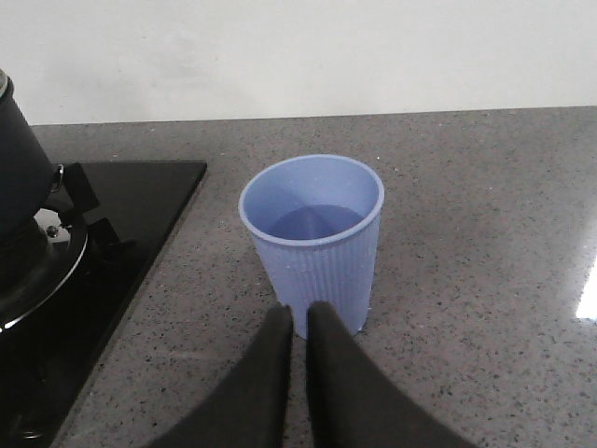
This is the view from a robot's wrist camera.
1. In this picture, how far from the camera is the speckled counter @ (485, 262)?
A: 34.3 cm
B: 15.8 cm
A
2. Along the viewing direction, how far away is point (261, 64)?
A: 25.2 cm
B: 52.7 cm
B
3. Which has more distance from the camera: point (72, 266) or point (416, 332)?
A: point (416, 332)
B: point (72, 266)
B
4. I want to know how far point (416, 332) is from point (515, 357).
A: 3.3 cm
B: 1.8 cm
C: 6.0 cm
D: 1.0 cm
C
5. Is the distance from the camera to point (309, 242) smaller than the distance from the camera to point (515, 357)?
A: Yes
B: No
A
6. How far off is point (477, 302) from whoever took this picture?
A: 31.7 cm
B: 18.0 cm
A
